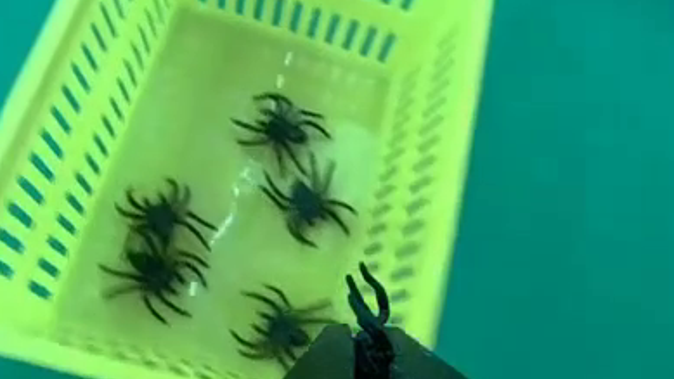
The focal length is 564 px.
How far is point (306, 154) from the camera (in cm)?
20.2
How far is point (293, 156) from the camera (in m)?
0.200
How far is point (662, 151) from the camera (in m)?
0.239
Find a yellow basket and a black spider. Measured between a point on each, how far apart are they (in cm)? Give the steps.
Yellow basket: at (454, 65), depth: about 17.1 cm
Black spider: at (373, 350), depth: about 9.5 cm
Gap in the image plane: about 8.1 cm
Depth gap = 17.1 - 9.5 = 7.6 cm
Total distance = sqrt(gap in the image plane^2 + depth gap^2) = sqrt(8.1^2 + 7.6^2) = 11.1 cm
